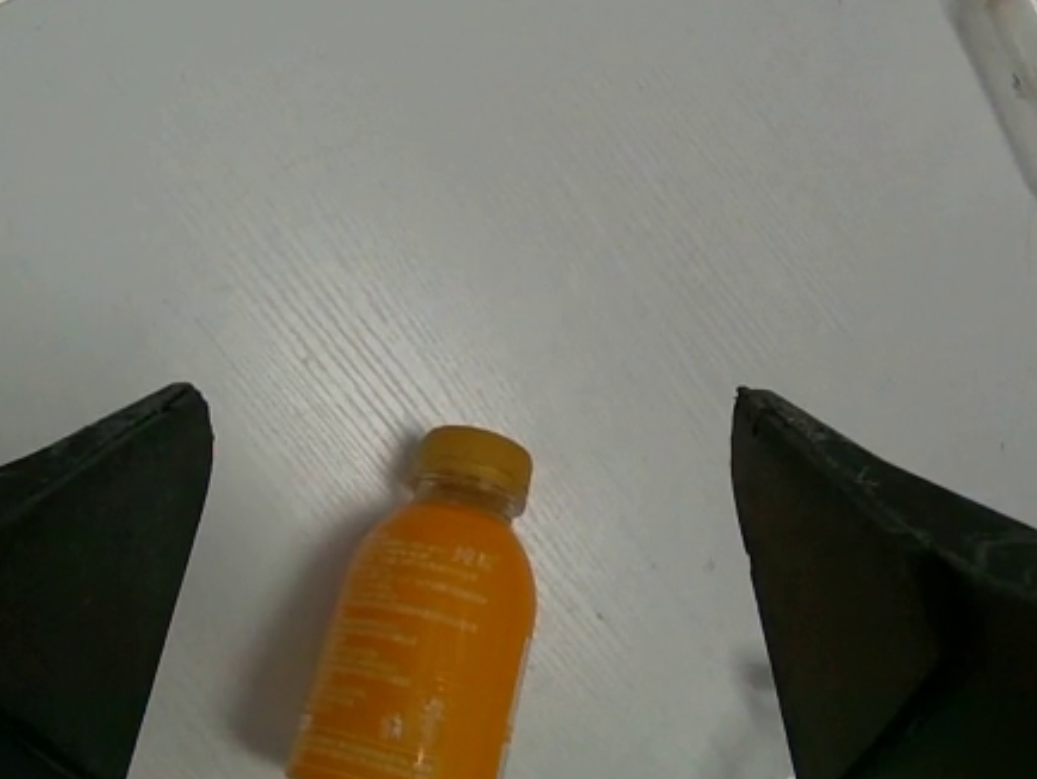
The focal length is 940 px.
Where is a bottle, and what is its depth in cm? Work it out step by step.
Location: (419, 670)
Edges: (342, 593), (526, 644)
Size in the image = sqrt((526 - 342)^2 + (644 - 593)^2) = 191 px
Real size: about 5.8 cm
Depth = focal length * real size / size in the image = 940 * 5.8 / 191 = 28.5 cm
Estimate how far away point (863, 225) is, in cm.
42.6
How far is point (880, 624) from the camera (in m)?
0.09
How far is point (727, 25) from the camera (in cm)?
41.9
